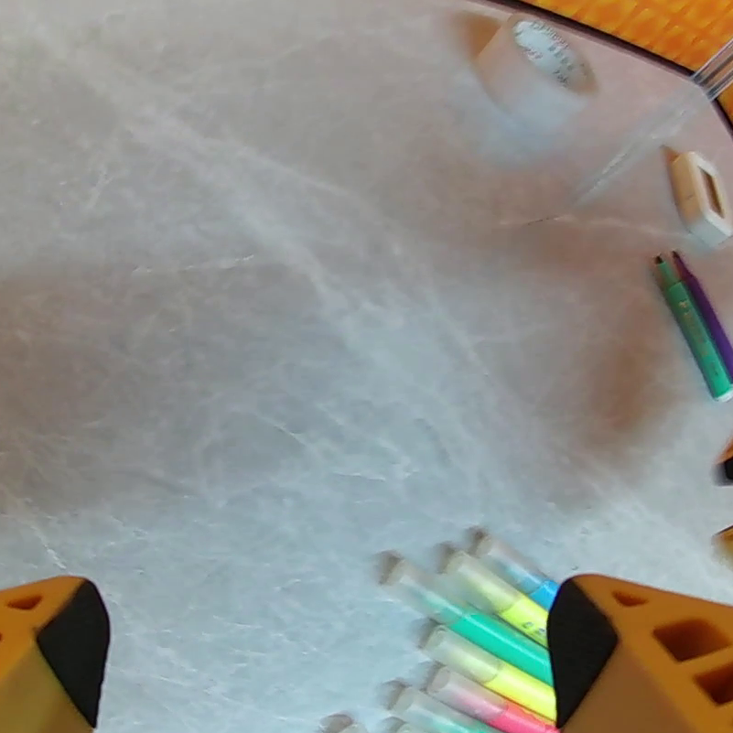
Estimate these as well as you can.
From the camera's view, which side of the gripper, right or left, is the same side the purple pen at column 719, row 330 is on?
right

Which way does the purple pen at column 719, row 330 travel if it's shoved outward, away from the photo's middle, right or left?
right

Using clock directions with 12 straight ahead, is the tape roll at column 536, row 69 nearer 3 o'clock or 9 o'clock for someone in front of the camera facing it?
9 o'clock

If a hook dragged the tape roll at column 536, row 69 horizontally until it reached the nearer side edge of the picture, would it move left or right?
right

